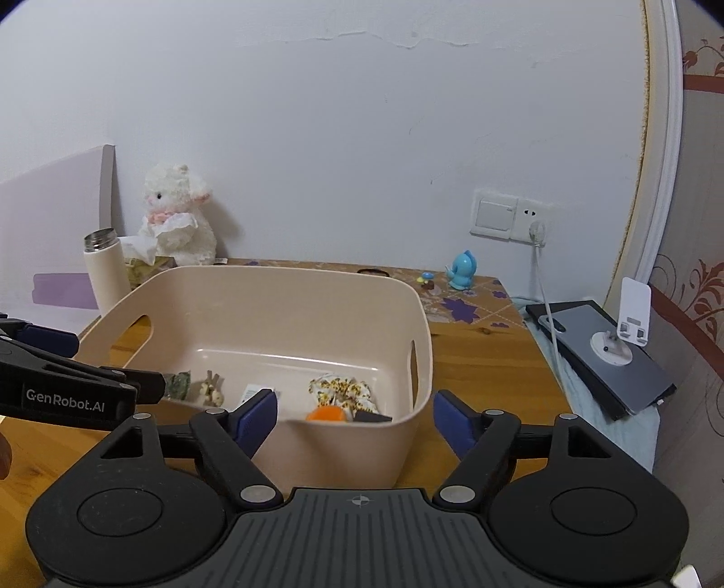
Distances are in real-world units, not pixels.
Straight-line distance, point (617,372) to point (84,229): 44.3 inches.
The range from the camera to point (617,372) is 18.1 inches.
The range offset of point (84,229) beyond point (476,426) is 18.2 inches.
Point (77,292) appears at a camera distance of 24.3 inches.
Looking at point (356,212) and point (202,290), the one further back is point (356,212).
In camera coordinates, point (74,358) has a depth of 8.2 inches.
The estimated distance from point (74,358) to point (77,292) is 24.4 inches.
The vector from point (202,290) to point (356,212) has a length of 13.9 inches.
